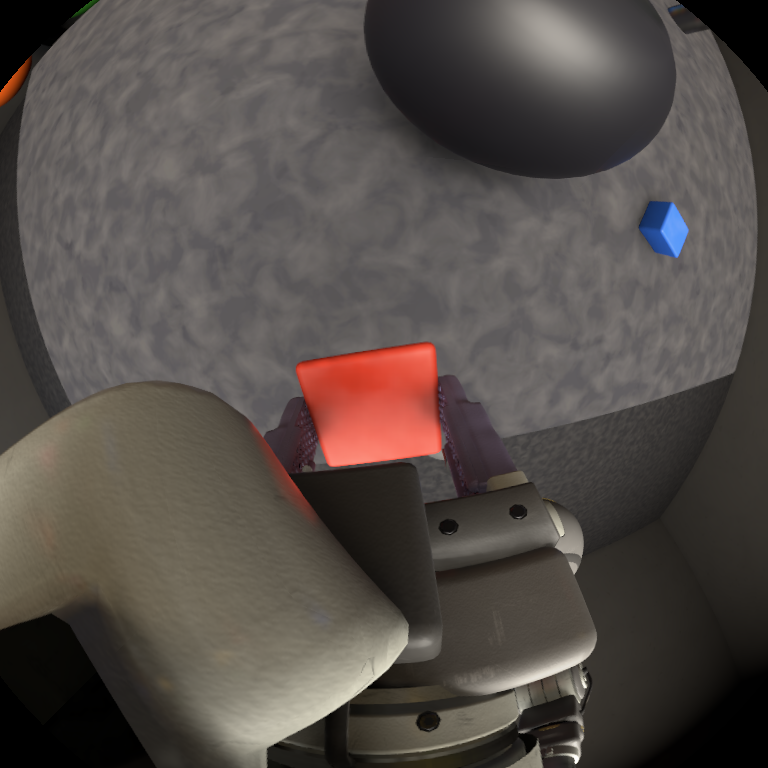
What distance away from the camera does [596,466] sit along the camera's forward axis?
1.62 m

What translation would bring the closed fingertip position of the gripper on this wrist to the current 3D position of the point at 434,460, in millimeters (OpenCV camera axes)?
(272, 391, 1327)

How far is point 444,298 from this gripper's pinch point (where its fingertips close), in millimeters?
207

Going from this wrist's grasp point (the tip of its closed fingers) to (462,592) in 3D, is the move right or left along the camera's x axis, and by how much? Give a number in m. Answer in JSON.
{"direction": "right", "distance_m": 0.021}

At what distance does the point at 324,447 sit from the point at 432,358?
0.258 feet

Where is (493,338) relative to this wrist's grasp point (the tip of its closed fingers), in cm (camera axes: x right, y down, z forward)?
(14.1, -7.0, 18.3)

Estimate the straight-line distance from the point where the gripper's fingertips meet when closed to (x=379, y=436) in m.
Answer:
0.02

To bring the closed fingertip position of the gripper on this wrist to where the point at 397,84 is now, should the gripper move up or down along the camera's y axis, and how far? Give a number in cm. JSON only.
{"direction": "up", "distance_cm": 20.2}

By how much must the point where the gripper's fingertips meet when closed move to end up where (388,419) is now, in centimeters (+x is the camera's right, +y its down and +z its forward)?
(0.8, 0.6, -0.5)

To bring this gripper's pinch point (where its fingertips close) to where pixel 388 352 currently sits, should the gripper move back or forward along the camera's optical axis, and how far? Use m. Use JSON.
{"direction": "back", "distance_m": 0.022}

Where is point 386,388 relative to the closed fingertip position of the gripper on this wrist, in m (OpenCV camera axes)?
(0.006, -0.011, -0.014)

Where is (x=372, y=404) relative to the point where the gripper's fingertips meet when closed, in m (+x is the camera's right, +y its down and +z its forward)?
(-0.001, -0.003, -0.010)

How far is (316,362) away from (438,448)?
84 mm

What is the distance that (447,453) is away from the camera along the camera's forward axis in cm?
13.1

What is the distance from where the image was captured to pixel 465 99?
0.10 meters

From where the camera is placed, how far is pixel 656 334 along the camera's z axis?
13.24 inches

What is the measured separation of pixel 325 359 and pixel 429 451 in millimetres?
79

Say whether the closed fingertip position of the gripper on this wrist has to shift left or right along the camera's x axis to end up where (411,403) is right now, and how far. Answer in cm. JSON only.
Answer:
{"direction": "right", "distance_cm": 1.9}

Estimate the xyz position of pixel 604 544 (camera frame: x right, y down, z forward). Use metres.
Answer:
(2.616, 1.904, 2.375)

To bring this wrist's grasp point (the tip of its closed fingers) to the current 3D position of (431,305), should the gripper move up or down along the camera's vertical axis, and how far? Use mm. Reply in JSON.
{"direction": "up", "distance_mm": 103}
